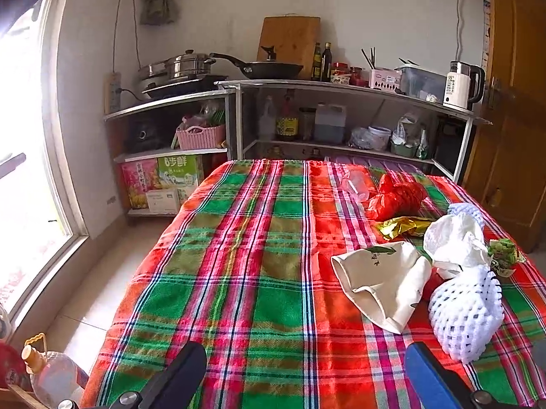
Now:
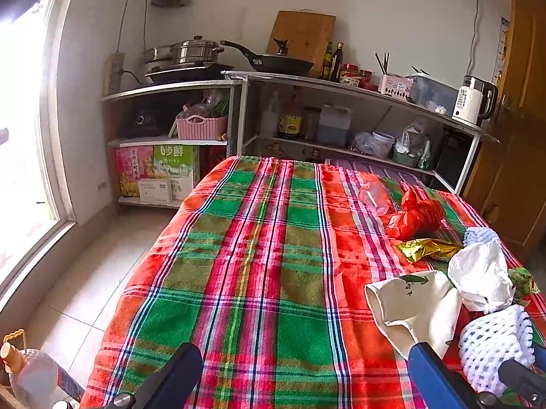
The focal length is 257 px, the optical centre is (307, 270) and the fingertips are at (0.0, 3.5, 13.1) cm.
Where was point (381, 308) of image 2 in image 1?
[347, 276]
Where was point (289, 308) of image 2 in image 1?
[267, 282]
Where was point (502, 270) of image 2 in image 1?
[477, 238]
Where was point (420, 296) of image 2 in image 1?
[387, 265]
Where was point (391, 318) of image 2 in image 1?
[357, 285]
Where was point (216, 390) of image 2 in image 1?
[201, 348]
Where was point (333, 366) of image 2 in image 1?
[302, 327]
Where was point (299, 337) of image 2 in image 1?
[274, 305]
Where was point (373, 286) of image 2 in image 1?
[338, 257]
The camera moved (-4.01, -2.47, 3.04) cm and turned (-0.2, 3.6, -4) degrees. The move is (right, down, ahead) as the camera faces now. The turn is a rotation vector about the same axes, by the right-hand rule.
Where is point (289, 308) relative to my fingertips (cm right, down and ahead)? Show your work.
In image 1: (267, 282)
Lens distortion: small
Corrected for the turn = (267, 282) rotated by (0.2, -3.6, 4) degrees = (250, 278)
Shift in x = 250 − 289 = -39 px
Pixels from centre = 250 − 307 = -57 px
Depth = (focal length × move right − pixels from centre × move ahead) ÷ shift = (257 × (-4.01) − (-57) × 3.04) ÷ (-39) = (-1030.57 − (-173.28)) ÷ (-39) = -857.29 ÷ (-39) = 22.0 cm
Right of the camera = (x − centre x) × depth ÷ focal length = (289 − 307) × 22.0 ÷ 257 = -1.5 cm
Down from the camera = (y − centre y) × depth ÷ focal length = (308 − 270) × 22.0 ÷ 257 = 3.3 cm
Offset = (right, down, depth) − fingertips = (-1.5, 3.3, 22.0) − (0.0, 3.5, 13.1) = (-1.5, -0.2, 8.9) cm
Between the fingers? no
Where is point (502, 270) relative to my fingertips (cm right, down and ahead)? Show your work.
In image 1: (477, 238)
Lens distortion: too large to triangulate
Estimated depth ≈ 23.9 cm
Right of the camera ≈ 23.1 cm
Down from the camera ≈ -0.1 cm
Offset = (right, down, depth) − fingertips = (23.1, -0.1, 23.9) − (0.0, 3.5, 13.1) = (23.1, -3.6, 10.8) cm
Between the fingers? no
